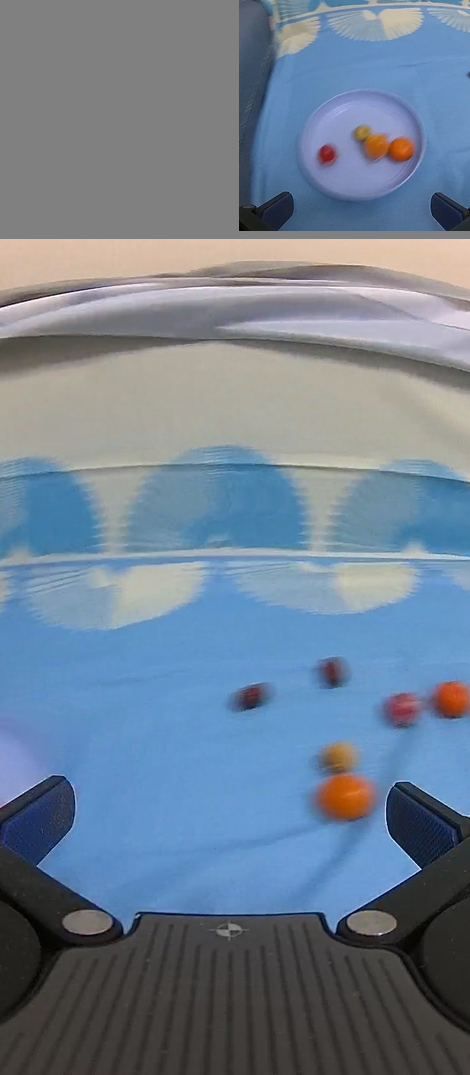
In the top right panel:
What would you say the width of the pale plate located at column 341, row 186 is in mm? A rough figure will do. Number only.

198

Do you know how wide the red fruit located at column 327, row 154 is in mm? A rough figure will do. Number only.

29

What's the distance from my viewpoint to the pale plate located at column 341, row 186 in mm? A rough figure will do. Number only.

311

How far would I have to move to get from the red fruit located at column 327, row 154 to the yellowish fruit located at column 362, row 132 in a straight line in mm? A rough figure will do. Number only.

65

